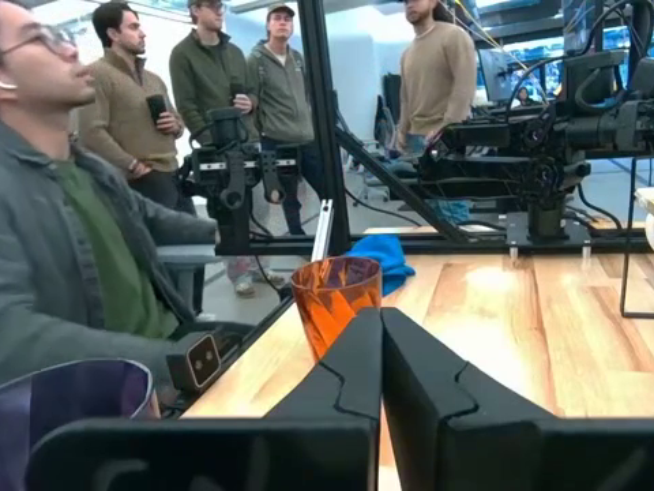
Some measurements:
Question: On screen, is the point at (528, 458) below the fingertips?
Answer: yes

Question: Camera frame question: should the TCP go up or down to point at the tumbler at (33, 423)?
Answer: down

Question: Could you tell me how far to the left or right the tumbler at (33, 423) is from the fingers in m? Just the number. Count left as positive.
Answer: 0.164

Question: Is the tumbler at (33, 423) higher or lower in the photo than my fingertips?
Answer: lower

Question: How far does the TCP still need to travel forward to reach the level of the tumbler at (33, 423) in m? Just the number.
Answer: 0.077

